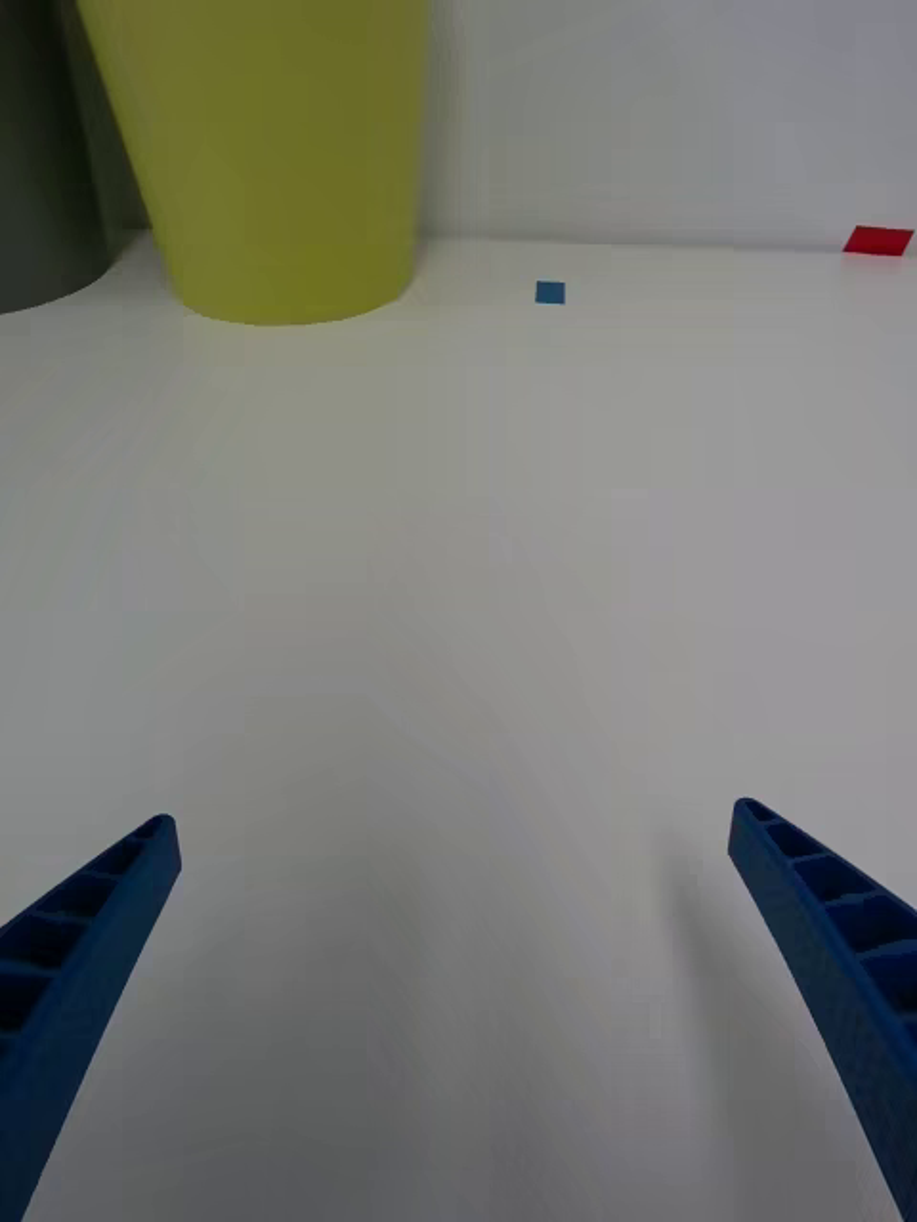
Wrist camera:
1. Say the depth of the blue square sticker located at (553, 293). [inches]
19.4 inches
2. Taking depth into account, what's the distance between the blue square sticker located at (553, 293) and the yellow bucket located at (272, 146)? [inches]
7.8 inches
